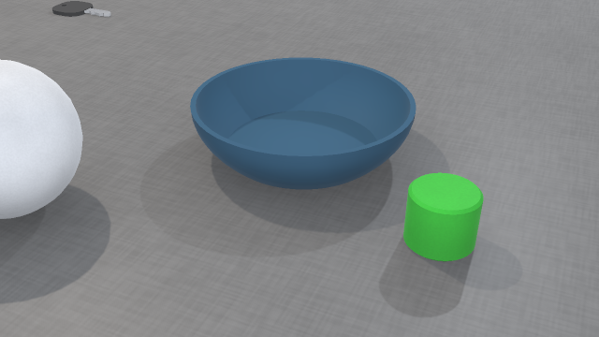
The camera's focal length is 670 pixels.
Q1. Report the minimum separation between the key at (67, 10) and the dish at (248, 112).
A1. approx. 199 mm

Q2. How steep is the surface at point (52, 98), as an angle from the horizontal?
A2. approx. 51°

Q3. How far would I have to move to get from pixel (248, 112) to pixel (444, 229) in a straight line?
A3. approx. 147 mm

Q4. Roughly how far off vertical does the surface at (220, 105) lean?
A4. approx. 30°

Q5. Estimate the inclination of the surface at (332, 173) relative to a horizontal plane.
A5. approx. 63°

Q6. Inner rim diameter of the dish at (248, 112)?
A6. approx. 105 mm

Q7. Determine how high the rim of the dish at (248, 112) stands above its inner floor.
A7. approx. 25 mm

